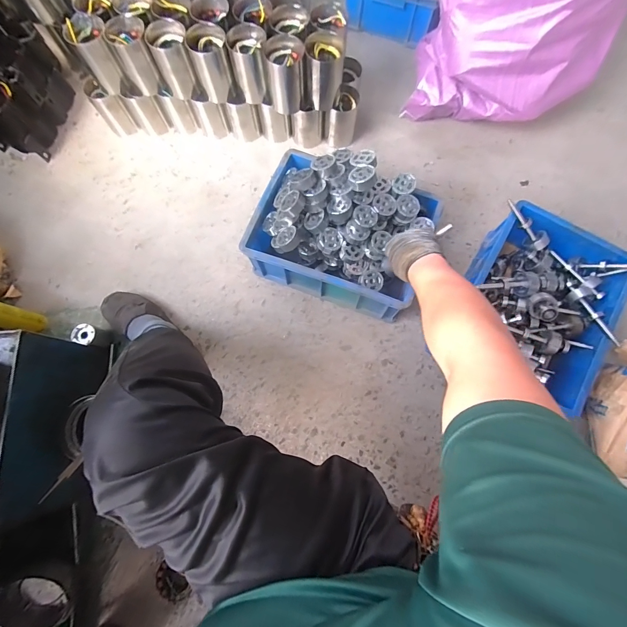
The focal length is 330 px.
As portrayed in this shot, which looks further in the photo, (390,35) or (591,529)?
(390,35)

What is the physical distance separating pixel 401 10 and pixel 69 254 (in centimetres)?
116.9

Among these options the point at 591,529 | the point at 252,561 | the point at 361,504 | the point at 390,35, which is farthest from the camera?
the point at 390,35

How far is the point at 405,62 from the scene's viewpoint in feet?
3.429

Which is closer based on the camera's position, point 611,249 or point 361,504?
point 361,504

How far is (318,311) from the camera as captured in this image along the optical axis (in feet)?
2.805

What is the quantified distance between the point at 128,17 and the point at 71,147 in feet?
1.275

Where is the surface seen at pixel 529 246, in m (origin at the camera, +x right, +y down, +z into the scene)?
(0.501, -0.155, 0.775)

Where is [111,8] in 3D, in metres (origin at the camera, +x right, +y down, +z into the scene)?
(-0.471, -0.711, 0.779)

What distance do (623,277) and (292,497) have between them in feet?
2.795

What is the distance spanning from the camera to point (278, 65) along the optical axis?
75.4cm

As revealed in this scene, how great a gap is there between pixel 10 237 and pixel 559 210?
1.483 meters

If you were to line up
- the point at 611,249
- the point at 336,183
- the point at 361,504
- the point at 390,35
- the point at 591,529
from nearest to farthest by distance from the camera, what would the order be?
the point at 591,529 → the point at 361,504 → the point at 336,183 → the point at 611,249 → the point at 390,35

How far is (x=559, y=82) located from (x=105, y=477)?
1206 mm

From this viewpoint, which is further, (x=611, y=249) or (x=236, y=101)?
(x=236, y=101)

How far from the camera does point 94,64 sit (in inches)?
31.28

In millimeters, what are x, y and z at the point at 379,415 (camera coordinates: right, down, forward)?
(157, 242, 792)

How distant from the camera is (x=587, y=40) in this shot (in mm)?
776

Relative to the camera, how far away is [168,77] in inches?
32.32

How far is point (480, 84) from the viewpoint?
32.48 inches

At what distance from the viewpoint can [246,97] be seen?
0.859m

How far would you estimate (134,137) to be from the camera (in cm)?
97.8

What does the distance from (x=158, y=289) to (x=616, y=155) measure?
131.5 centimetres
